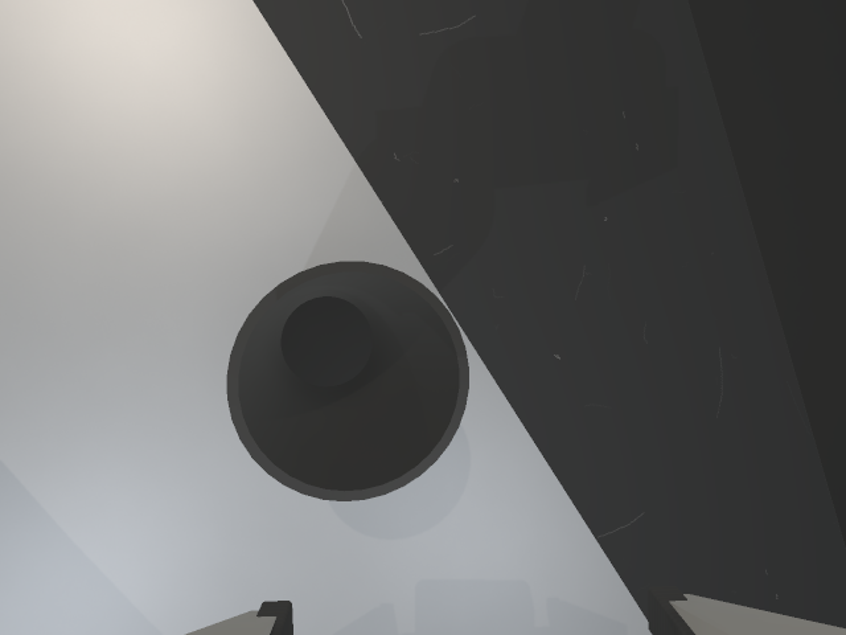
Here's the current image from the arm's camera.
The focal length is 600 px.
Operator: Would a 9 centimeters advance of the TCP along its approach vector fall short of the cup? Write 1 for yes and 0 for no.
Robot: 1
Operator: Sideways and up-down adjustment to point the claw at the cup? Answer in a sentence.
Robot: To line the gripper up with the cup, it should move 4.0 centimeters left and 1.8 centimeters up.
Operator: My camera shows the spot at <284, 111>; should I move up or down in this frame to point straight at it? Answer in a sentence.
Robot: To point right at the spot at <284, 111>, the image-frame shift for the gripper is up.
